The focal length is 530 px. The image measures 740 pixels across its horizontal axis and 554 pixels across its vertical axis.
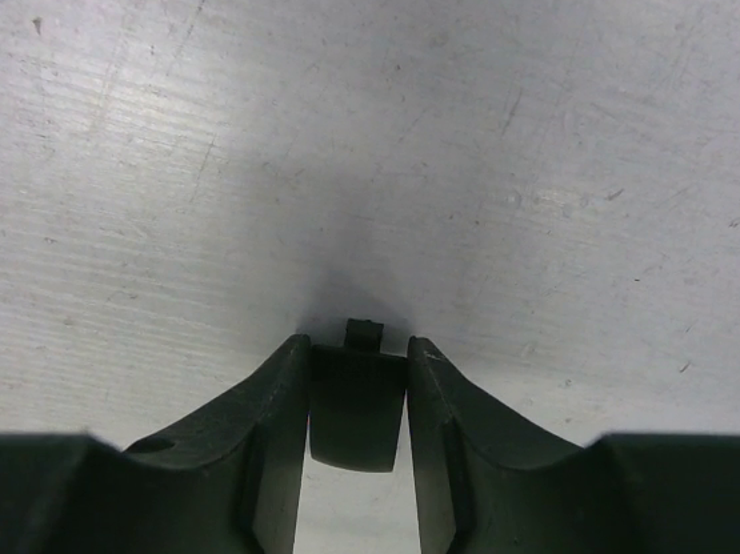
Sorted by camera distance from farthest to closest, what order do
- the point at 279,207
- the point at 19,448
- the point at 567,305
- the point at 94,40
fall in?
the point at 567,305 > the point at 279,207 > the point at 94,40 > the point at 19,448

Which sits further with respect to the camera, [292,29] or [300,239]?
[300,239]

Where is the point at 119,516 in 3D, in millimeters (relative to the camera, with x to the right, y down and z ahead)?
(-18, 17, 37)

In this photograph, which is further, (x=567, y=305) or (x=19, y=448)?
(x=567, y=305)

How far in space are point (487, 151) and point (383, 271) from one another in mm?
40

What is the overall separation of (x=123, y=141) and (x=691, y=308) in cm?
15.7

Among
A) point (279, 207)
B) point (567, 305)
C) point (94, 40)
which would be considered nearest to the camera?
point (94, 40)

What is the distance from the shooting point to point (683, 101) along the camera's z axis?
0.12 metres

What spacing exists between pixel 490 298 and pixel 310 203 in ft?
0.18

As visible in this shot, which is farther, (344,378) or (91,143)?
(344,378)

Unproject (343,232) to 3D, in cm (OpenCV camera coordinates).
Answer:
(-0.7, -1.1, 13.0)

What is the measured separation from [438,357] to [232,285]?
56mm

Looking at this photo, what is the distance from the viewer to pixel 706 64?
0.11 m

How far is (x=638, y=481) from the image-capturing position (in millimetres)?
33

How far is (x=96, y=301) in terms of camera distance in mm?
137

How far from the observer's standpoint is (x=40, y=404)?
15.5 cm

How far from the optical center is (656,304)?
0.493 ft

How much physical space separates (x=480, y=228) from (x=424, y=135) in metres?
0.03

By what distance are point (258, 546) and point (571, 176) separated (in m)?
0.10

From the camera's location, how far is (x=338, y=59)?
108 mm

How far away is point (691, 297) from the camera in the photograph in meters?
0.15

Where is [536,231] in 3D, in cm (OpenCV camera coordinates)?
(4.2, -1.2, 13.4)

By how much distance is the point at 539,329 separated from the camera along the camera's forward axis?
0.15 m
